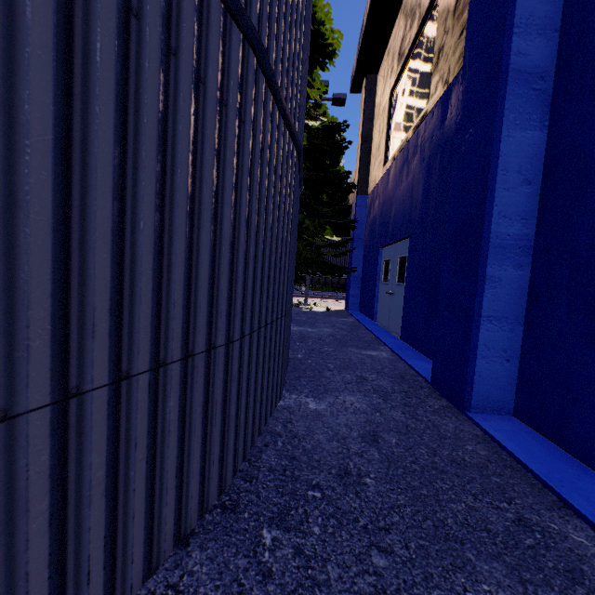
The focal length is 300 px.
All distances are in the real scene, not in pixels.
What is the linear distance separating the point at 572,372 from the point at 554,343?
11.7 inches

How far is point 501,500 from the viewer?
1998mm

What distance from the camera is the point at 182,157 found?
1.31 m

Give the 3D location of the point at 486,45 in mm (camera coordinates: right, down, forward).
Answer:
(2134, -2847, 3355)

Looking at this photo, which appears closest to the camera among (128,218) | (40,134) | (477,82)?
(40,134)

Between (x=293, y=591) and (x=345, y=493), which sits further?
(x=345, y=493)

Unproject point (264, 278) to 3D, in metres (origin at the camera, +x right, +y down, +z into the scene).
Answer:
(-0.26, -0.15, 2.38)

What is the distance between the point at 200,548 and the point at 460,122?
16.3 feet

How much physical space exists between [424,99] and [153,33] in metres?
7.84

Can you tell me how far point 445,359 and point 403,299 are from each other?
348 cm

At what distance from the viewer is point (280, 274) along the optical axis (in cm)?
288

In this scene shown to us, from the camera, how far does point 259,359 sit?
2.43 m

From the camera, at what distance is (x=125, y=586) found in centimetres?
122

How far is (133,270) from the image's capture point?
3.69ft

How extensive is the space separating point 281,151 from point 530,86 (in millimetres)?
2678

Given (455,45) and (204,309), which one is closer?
(204,309)

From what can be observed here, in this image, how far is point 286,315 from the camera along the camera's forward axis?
333 centimetres

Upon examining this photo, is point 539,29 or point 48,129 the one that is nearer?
point 48,129

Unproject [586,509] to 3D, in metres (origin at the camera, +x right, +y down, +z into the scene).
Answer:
(1.84, 1.36, 1.90)

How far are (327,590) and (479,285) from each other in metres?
2.97

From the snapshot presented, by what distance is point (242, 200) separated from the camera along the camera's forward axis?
5.93 feet

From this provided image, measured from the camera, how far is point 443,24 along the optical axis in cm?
587

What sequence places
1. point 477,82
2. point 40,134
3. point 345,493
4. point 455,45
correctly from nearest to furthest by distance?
1. point 40,134
2. point 345,493
3. point 477,82
4. point 455,45
